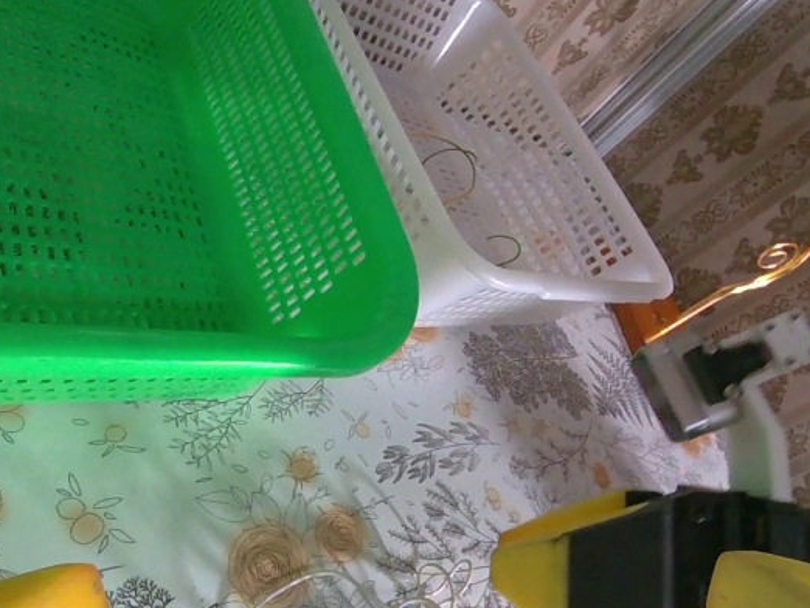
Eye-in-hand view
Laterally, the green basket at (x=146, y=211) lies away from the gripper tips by 14 centimetres left.
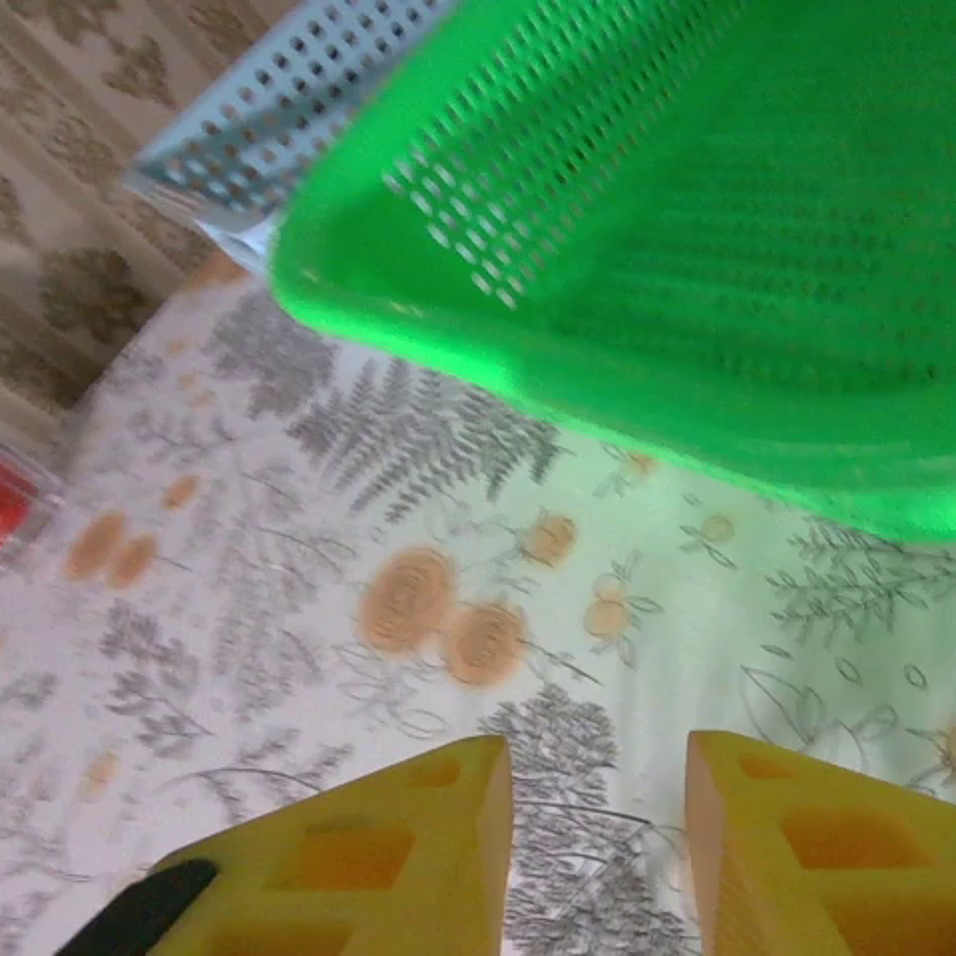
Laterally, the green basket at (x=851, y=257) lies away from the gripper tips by 9 centimetres right.
